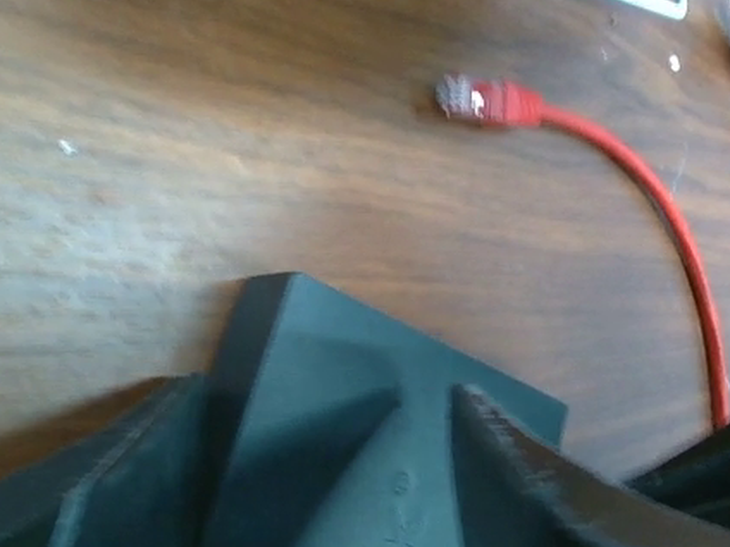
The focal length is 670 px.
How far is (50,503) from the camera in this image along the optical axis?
0.263 feet

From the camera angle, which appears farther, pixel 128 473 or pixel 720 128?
pixel 720 128

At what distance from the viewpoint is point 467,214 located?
212mm

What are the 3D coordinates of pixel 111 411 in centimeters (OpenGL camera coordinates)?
(-5.5, -3.0, -14.3)

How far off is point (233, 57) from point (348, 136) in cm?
3.8

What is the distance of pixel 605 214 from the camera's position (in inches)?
10.12

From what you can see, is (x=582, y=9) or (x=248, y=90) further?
(x=582, y=9)

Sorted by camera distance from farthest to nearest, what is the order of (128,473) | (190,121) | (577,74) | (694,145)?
(694,145), (577,74), (190,121), (128,473)

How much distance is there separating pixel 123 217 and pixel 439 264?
95 millimetres

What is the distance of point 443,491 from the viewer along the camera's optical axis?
16.3 cm

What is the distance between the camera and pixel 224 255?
16.2 cm

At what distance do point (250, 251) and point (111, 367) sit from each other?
4.3cm

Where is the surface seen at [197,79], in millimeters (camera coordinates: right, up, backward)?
(-40, 46, -160)

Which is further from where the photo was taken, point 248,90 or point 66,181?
point 248,90

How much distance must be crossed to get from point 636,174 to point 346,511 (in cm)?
19.1

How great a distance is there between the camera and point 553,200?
238 millimetres

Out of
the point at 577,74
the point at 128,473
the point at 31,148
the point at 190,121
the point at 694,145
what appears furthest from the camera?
the point at 694,145

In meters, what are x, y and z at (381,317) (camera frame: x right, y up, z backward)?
(0.004, -0.010, -0.153)

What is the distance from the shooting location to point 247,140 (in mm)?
167

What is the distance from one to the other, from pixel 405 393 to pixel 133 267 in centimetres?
6.8

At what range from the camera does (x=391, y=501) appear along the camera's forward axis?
0.503ft

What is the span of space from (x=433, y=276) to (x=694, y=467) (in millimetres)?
92

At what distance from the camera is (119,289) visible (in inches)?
5.76
